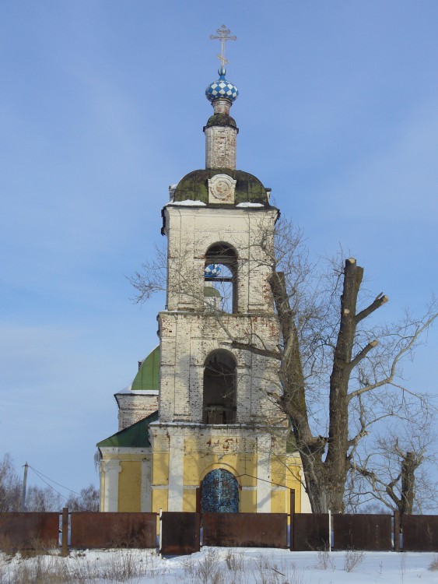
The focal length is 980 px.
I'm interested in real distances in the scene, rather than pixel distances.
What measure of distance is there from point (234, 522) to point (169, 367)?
25.6 ft

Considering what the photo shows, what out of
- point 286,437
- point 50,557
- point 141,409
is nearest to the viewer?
point 50,557

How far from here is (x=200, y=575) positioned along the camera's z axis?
1258 centimetres

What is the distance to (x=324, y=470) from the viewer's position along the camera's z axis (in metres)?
18.8

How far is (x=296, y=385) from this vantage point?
64.2ft

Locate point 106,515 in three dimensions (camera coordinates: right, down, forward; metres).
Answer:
(-1.78, 3.52, 15.41)

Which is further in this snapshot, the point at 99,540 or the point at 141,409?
the point at 141,409

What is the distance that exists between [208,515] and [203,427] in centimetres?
703

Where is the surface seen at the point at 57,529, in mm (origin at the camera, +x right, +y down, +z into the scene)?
(-2551, 3735, 15438)

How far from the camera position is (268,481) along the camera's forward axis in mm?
22500

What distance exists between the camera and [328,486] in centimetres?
1872

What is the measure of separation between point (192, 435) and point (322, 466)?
460cm

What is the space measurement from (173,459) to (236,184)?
6890 mm

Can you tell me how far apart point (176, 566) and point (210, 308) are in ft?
29.0

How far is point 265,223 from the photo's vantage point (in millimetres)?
23734

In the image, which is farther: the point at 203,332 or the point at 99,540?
the point at 203,332

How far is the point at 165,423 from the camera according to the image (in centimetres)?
2255

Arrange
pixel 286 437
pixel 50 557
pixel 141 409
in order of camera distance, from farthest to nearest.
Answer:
pixel 141 409 > pixel 286 437 > pixel 50 557

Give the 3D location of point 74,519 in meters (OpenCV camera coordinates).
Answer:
(-2.28, 3.59, 15.44)

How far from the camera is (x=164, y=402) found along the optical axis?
74.9ft

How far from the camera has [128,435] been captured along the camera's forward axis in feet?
84.8

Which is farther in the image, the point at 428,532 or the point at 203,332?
the point at 203,332

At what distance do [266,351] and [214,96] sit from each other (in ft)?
28.6
